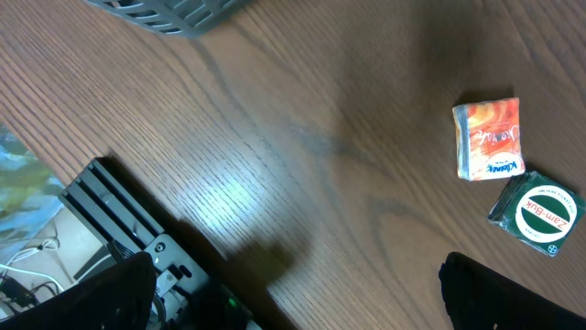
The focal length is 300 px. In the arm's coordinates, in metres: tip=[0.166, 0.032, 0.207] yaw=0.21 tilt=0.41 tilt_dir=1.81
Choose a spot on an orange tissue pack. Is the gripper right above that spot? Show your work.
Orange tissue pack: pixel (487, 119)
Spot straight below the gripper: (296, 187)
Error right in the image ≈ 0.174 m
Error up in the image ≈ 0.070 m
Image right, in the arm's axes = (cos(yaw), sin(yaw)) = (cos(0.21), sin(0.21)) = (0.978, 0.208)
Image up, in the arm's axes = (-sin(yaw), cos(yaw)) = (-0.208, 0.978)
Move = error right * image right + error up * image up = 0.174 * (0.978, 0.208) + 0.070 * (-0.208, 0.978) = (0.156, 0.105) m
Goal = tip + move = (0.166, 0.032) + (0.156, 0.105) = (0.322, 0.137) m
Length of the move = sqrt(0.156^2 + 0.105^2) = 0.188 m
Lined up (within 0.02 m)? 0.188 >= 0.02, so no
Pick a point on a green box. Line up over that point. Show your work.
Green box: pixel (537, 210)
Spot straight below the gripper: (296, 187)
Error right in the image ≈ 0.232 m
Error up in the image ≈ -0.015 m
Image right, in the arm's axes = (cos(yaw), sin(yaw)) = (cos(0.21), sin(0.21)) = (0.978, 0.208)
Image up, in the arm's axes = (-sin(yaw), cos(yaw)) = (-0.208, 0.978)
Move = error right * image right + error up * image up = 0.232 * (0.978, 0.208) + (-0.015) * (-0.208, 0.978) = (0.230, 0.034) m
Goal = tip + move = (0.166, 0.032) + (0.230, 0.034) = (0.396, 0.066) m
Length of the move = sqrt(0.230^2 + 0.034^2) = 0.232 m
Lined up before moving (within 0.02 m)? 0.232 >= 0.02, so no
